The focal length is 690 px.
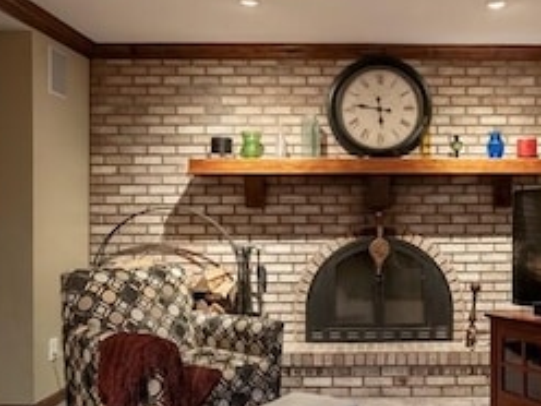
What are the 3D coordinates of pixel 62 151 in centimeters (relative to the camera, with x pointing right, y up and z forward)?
(-126, 31, 462)

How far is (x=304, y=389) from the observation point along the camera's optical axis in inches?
174

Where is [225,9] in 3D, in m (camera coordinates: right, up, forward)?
(-0.22, 1.08, 4.00)

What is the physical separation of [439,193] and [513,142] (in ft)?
2.05

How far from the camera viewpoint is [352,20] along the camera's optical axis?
4104 mm

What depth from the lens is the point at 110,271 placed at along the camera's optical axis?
12.7 ft

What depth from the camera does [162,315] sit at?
3840mm

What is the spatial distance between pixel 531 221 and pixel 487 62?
51.1 inches

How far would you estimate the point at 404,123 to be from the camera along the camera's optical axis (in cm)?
459

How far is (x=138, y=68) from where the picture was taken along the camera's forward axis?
16.2ft

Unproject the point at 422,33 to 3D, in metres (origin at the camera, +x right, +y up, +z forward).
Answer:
(0.98, 1.08, 4.31)

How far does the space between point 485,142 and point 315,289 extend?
5.10 ft

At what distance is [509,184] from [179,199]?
2279 millimetres

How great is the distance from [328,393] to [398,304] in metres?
0.79

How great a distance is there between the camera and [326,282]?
4703 mm

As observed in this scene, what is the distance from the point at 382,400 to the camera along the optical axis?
13.9 ft

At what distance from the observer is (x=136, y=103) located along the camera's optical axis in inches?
195

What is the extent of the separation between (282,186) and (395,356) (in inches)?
55.3
